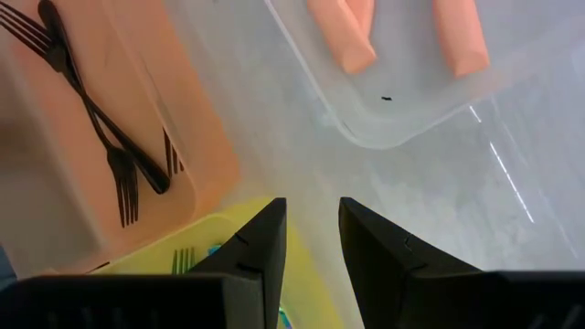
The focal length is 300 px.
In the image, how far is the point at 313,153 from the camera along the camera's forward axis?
7.99 inches

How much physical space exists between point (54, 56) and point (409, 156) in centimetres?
30.8

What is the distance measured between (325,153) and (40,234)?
24.6cm

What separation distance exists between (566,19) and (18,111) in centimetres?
41.8

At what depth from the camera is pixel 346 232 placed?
0.319 feet

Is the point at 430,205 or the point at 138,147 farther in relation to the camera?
the point at 138,147

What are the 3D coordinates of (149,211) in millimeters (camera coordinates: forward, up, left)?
(256, -41, 123)

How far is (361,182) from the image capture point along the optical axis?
0.642 feet

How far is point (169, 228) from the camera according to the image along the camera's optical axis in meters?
0.252

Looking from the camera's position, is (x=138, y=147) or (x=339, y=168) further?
(x=138, y=147)

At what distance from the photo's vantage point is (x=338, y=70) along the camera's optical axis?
18.9 centimetres

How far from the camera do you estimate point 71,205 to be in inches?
11.05

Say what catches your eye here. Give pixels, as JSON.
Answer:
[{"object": "clear tray", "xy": [411, 110]}]

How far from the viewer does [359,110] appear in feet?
0.619

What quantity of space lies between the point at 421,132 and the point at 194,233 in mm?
187

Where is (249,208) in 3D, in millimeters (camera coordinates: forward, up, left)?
(225, -34, 31)

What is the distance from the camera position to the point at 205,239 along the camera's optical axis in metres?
0.242

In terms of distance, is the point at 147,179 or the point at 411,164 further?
the point at 147,179
